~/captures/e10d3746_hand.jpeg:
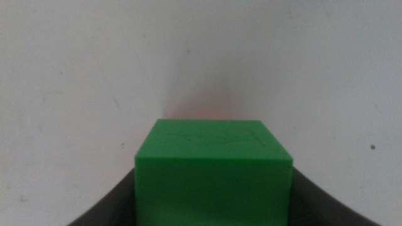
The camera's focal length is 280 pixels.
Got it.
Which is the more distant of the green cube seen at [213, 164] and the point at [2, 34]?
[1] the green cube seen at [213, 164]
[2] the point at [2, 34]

2

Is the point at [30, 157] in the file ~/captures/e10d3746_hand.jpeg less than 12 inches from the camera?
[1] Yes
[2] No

1

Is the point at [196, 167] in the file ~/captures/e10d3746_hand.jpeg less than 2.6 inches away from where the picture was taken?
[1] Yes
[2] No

2

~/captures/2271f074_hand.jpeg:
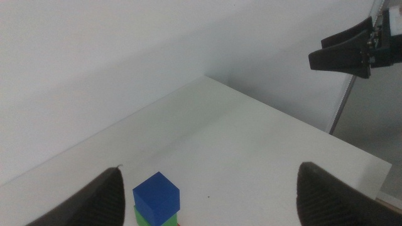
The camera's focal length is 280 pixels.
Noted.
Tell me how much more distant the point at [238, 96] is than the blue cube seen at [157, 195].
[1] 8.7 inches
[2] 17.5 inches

2

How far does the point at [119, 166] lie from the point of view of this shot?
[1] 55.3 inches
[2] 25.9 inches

2

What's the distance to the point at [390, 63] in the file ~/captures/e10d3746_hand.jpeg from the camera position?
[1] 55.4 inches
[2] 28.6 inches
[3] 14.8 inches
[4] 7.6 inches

4

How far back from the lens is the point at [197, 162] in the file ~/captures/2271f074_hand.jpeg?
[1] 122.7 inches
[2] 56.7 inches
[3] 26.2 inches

3

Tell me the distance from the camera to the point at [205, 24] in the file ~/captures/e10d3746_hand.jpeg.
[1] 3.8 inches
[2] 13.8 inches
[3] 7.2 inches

3

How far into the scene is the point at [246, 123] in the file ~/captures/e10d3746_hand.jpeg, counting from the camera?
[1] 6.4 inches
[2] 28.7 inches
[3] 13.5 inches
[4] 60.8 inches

1

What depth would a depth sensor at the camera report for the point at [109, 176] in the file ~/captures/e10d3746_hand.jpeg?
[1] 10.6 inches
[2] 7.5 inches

2

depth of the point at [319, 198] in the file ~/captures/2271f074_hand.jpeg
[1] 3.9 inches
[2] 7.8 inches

1

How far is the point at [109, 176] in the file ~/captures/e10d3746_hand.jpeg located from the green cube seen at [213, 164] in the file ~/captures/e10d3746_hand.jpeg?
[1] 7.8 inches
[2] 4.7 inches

2

